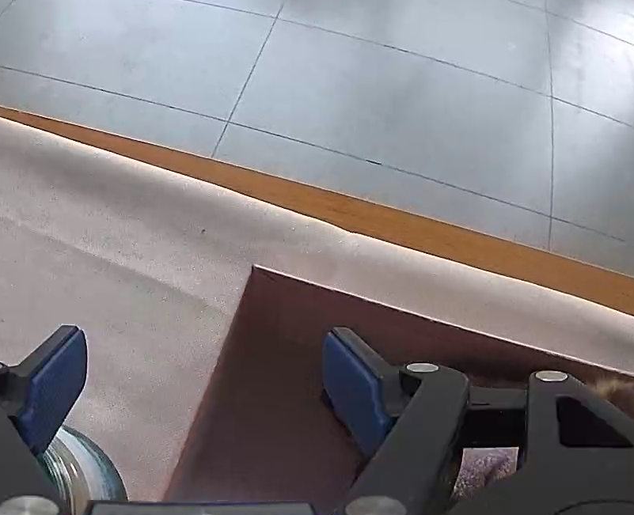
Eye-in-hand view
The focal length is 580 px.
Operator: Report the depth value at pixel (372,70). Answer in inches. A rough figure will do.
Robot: 44 inches
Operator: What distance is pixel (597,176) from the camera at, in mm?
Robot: 1054 millimeters
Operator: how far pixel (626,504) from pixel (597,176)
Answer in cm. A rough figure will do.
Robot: 113 centimeters
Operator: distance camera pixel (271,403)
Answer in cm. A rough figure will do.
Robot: 27 centimeters
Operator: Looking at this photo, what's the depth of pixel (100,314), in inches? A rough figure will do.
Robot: 11 inches
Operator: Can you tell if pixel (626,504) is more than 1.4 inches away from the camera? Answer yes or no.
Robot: Yes
